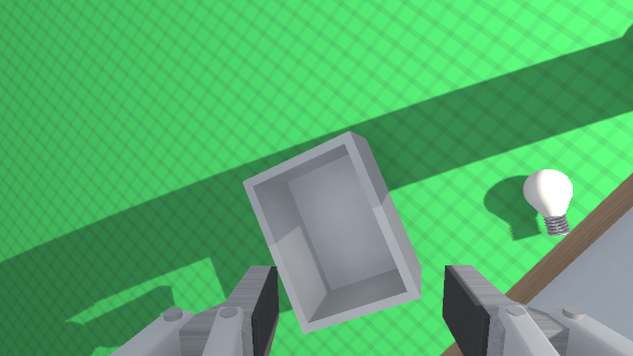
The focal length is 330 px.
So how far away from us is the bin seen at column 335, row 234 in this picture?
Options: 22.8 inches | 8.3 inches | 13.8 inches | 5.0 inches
13.8 inches
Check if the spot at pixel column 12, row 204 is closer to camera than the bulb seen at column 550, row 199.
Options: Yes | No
No
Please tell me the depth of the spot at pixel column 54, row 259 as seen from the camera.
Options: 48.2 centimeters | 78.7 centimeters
48.2 centimeters
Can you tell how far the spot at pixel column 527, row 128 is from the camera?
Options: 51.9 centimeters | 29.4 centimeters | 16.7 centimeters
29.4 centimeters
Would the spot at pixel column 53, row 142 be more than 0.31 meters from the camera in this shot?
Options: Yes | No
Yes
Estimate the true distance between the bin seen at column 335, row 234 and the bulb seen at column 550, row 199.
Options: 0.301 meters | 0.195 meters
0.195 meters
